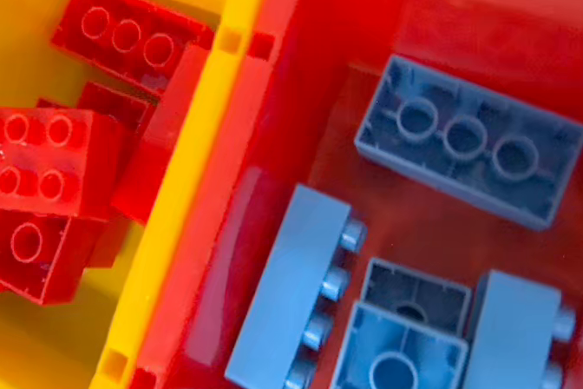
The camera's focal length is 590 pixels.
Input: On a centred gripper, which side is a bumper pad against the blue lego located at (x=494, y=151) least needed, right or left?
Options: left | right
Output: left
Input: To set a cup down right next to the blue lego located at (x=494, y=151), which side of the image should it go on, left or right?
Options: right | left
Output: right
